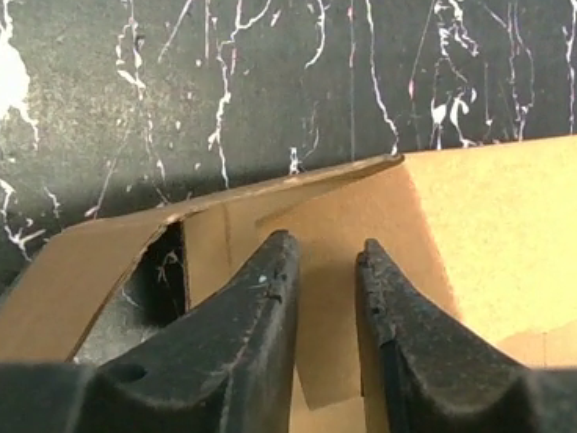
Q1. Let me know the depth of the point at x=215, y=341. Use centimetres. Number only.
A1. 8.9

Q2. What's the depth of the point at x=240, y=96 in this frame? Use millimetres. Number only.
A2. 233

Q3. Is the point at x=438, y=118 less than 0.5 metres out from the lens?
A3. yes

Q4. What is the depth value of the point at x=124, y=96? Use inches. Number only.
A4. 8.3

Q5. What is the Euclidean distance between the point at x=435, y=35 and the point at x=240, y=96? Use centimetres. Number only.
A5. 10.2

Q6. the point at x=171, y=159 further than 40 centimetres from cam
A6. no

